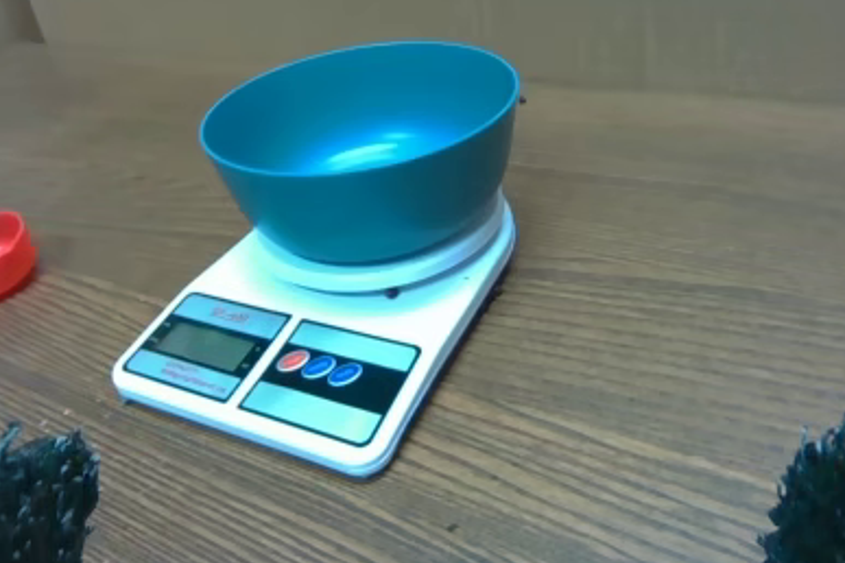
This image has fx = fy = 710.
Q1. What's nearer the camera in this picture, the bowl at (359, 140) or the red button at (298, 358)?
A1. the red button

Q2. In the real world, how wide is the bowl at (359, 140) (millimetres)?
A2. 138 mm

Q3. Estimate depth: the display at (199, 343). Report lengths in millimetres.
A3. 350 mm

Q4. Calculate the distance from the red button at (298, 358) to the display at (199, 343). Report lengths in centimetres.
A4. 5.6 cm

